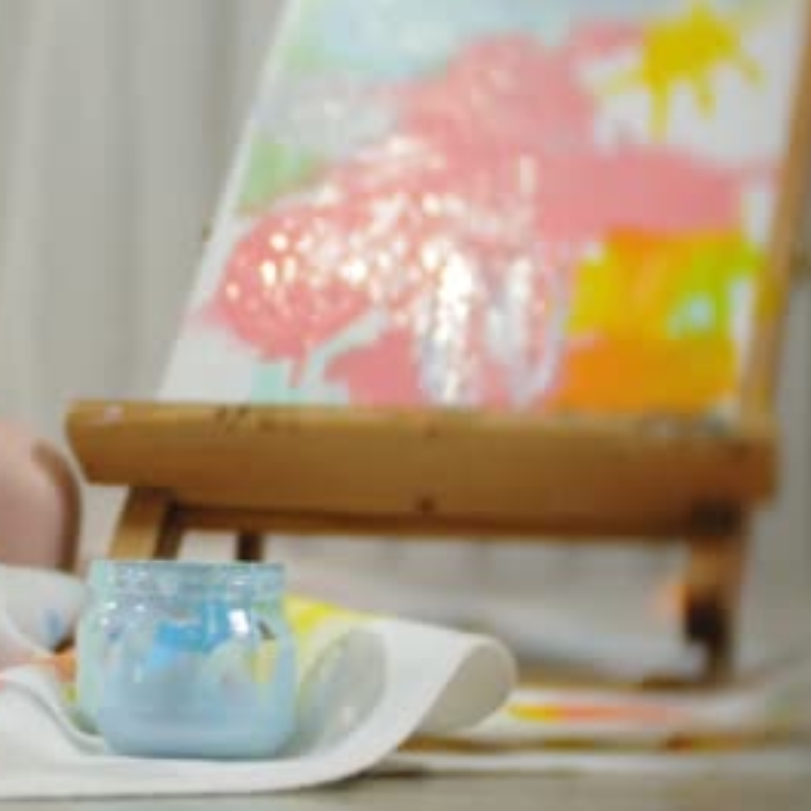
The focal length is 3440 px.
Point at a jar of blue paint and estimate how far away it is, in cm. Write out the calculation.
Location: (188, 659)
Opposite edges: (81, 622), (292, 696)
Apparent size = √((292 − 81)² + (696 − 622)²) = 224 px
True size ≈ 6.7 cm
Distance = focal length × true size / apparent size = 3440 × 6.7 / 224 = 102.9 cm
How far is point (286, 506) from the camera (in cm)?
126.9
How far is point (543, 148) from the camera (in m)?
1.394
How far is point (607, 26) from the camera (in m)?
1.482
